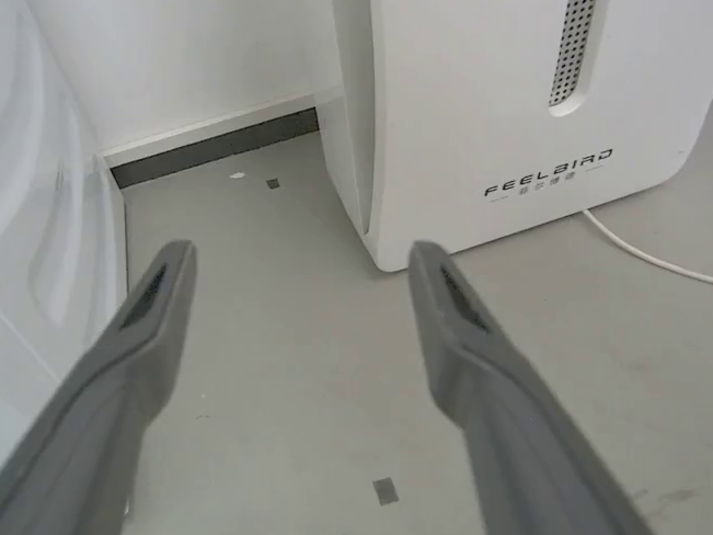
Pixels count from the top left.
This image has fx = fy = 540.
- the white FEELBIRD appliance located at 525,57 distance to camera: 44.9 centimetres
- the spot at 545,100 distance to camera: 49.2 centimetres
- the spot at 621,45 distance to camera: 47.6 centimetres
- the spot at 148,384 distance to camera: 8.2 centimetres
